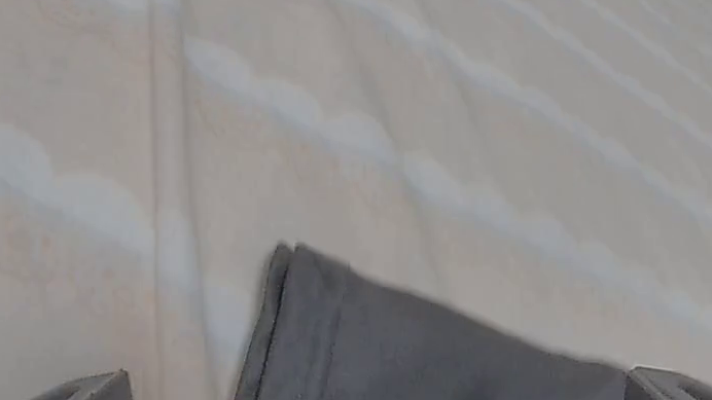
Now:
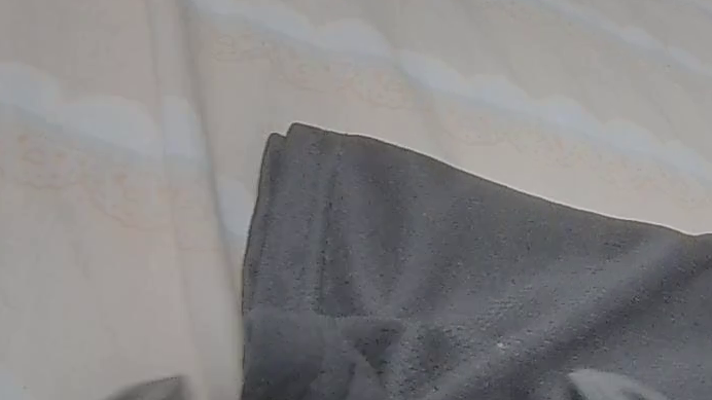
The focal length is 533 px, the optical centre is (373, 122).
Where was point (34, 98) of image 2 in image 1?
[37, 169]
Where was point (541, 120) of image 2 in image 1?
[526, 243]
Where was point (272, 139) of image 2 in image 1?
[276, 252]
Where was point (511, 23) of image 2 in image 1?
[509, 132]
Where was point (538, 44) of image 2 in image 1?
[531, 158]
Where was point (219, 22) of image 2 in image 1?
[234, 101]
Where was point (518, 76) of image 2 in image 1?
[509, 193]
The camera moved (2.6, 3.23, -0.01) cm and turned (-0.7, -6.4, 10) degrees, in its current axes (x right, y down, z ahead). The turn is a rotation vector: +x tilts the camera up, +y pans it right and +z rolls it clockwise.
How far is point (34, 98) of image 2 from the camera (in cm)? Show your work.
Same point in image 1: (37, 169)
Lens distortion: too large to triangulate
Estimated depth ≈ 13.9 cm
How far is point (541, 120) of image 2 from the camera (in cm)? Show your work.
Same point in image 1: (526, 243)
Lens distortion: small
With the camera's turn undone = (526, 243) rotated by (0.7, 6.4, -10) degrees = (611, 206)
Shift in y = 206 − 120 = 86 px
Pixels from centre = 206 − 122 = 84 px
Depth = (focal length × move down − pixels from centre × move ahead) ÷ shift = (533 × 3.23 − 84 × (-0.01)) ÷ 86 = (1721.59 − (-0.84)) ÷ 86 = 1722.43 ÷ 86 = 20.0 cm
